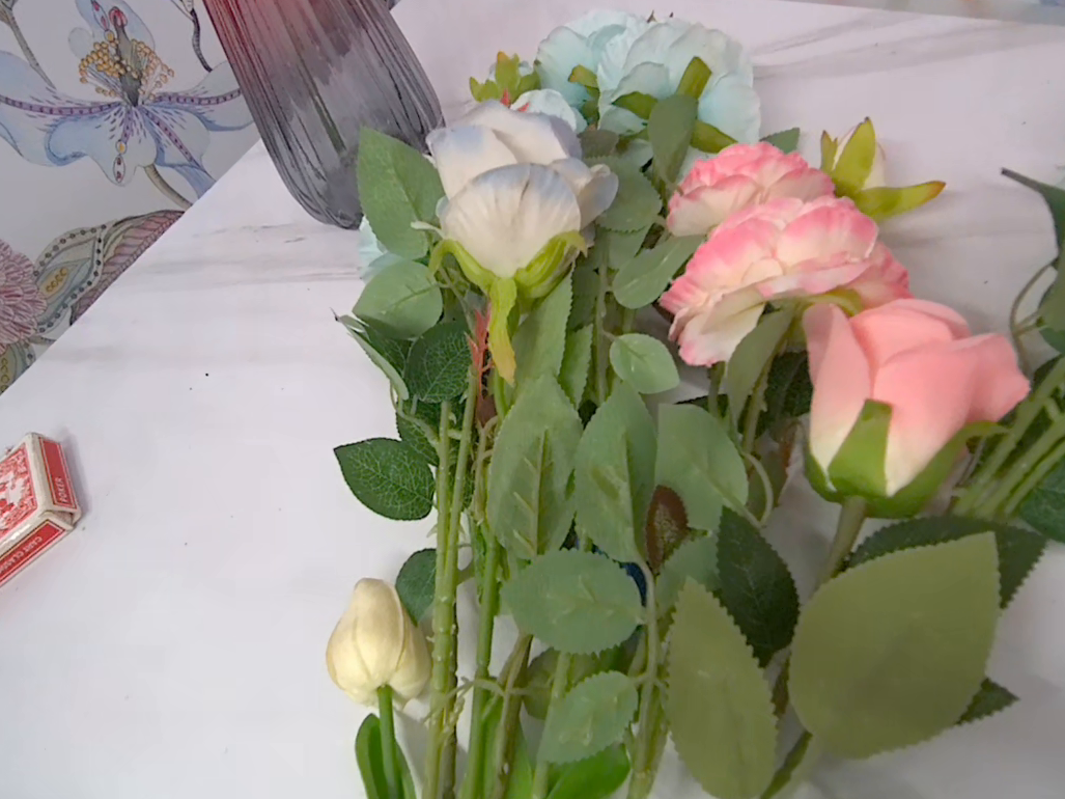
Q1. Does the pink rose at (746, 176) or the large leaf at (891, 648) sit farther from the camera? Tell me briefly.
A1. The pink rose is more distant.

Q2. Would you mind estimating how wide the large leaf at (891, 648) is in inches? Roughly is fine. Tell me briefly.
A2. Looks like 2 inches.

